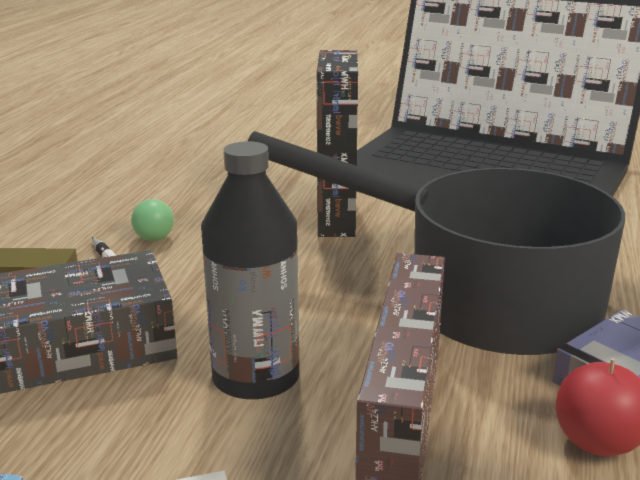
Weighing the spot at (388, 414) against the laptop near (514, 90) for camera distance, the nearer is the spot at (388, 414).
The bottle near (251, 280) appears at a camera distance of 555 millimetres.
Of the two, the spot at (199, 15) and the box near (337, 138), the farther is the spot at (199, 15).
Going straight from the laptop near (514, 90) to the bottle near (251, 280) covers 628 millimetres.
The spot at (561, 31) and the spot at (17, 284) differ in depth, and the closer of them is the spot at (17, 284).
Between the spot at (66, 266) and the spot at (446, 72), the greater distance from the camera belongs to the spot at (446, 72).
